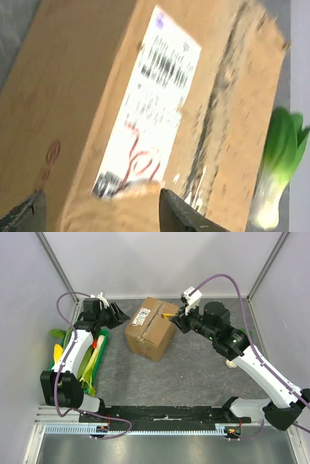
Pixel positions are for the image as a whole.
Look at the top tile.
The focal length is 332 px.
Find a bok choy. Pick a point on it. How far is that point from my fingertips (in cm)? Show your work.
Where the fingertips would meet: pixel (101, 197), depth ~ 14.9 cm
Bok choy: pixel (279, 162), depth ~ 63.2 cm
Ahead = object depth - fingertip depth = 63.2 - 14.9 = 48.3 cm
Right of the fingertips ~ 33.3 cm
Down from the fingertips ~ -0.4 cm
Total distance = sqrt(ahead**2 + right**2 + down**2) = sqrt(48.3**2 + 33.3**2 + (-0.4)**2) = 58.7 cm
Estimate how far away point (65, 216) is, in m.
0.174
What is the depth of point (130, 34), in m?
0.198
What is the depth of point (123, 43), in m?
0.196
